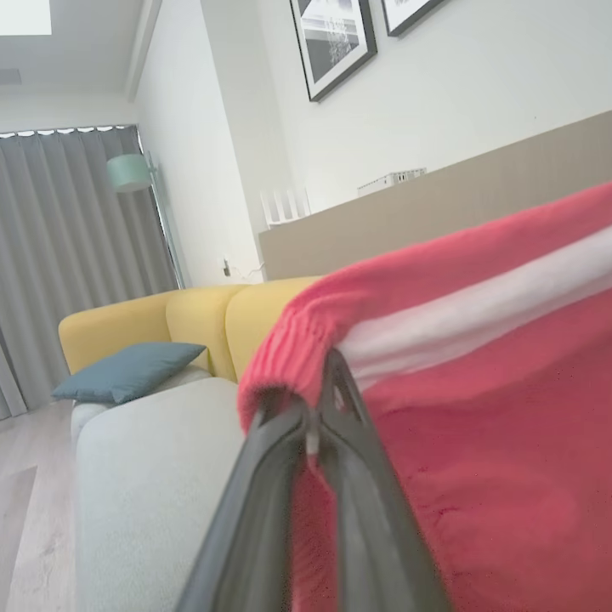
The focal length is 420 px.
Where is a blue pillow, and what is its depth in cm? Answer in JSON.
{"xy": [133, 371], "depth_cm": 166.5}
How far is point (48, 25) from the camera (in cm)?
238.1
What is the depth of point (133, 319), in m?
2.711
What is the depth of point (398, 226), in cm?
112.5
